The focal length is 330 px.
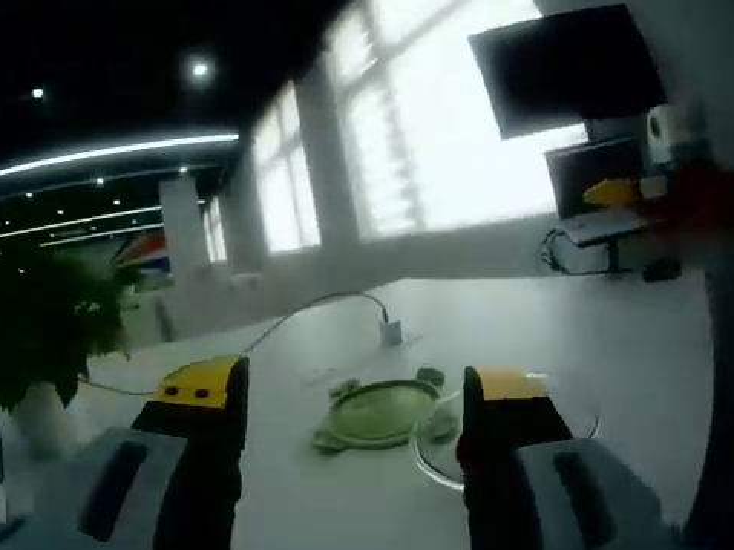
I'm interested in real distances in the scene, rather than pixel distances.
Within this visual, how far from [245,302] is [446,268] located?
75.64 inches

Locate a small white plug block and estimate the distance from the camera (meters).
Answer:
(391,331), 0.664 meters

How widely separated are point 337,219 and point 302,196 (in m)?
0.655

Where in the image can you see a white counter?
[307,549]

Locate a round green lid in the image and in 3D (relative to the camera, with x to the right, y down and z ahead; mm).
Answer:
[377, 415], at (16, 189, 403)

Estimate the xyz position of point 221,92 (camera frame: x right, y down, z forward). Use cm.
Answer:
(-162.0, -198.3, 291.2)

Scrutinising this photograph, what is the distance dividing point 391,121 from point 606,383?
78.67 inches

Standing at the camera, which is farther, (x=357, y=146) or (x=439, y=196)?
(x=357, y=146)

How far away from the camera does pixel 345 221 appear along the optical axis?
2.570 m

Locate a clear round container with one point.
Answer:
(437,434)

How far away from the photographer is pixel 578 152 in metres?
0.805

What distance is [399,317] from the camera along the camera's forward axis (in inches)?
34.55

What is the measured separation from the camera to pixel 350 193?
8.059 feet

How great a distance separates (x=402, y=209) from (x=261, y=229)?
2.709 m

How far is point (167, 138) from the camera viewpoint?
329.3 centimetres

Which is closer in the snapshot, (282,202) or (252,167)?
(282,202)

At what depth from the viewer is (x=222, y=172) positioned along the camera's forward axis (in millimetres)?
4963

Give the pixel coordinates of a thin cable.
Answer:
(328, 296)

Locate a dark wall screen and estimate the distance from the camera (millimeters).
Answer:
[560,66], 714 millimeters

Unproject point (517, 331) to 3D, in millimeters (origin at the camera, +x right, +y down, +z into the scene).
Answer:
(286, 116, 568)

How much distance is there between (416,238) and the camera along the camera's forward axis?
1.989 metres

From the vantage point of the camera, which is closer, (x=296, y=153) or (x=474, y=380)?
(x=474, y=380)

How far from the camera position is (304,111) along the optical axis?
2788 mm
